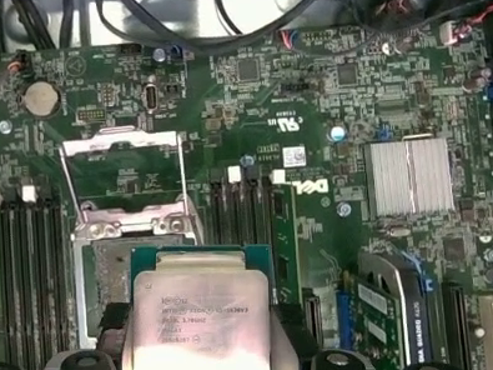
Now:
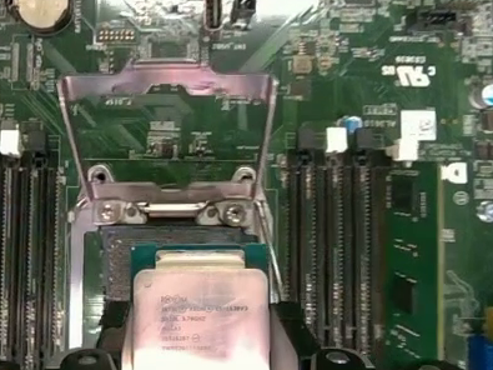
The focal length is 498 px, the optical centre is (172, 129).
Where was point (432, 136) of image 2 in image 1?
[304, 163]
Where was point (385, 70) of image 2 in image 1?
[269, 122]
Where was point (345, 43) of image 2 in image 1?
[241, 106]
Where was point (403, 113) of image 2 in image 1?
[284, 149]
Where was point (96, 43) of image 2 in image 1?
[78, 121]
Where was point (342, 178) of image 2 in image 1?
[245, 196]
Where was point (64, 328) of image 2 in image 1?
[74, 309]
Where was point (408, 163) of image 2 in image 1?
[279, 185]
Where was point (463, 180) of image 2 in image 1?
[326, 190]
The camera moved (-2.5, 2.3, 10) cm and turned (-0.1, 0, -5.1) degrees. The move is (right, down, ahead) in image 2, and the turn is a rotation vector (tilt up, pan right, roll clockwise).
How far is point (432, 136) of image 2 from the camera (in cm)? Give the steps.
In image 1: (304, 163)
Lens distortion: small
Corrected for the turn = (304, 163) rotated by (0.1, 0, 5.1) degrees = (300, 174)
Parallax in x = 300 - 432 = -132 px
Pixels from centre = 300 - 172 = 128 px
Depth = (focal length * move right - pixels from centre * move ahead) / parallax = (498 * (-2.5) - 128 * 10) / (-132) = (-1245 - 1280) / (-132) = -2525 / (-132) = 19.1 cm
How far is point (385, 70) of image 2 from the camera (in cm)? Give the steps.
In image 1: (269, 122)
Lens distortion: small
Corrected for the turn = (269, 122) rotated by (0.1, 0, 5.1) degrees = (269, 130)
Parallax in x = 269 - 385 = -116 px
Pixels from centre = 269 - 172 = 97 px
Depth = (focal length * move right - pixels from centre * move ahead) / parallax = (498 * (-2.5) - 97 * 10) / (-116) = (-1245 - 970) / (-116) = -2215 / (-116) = 19.1 cm
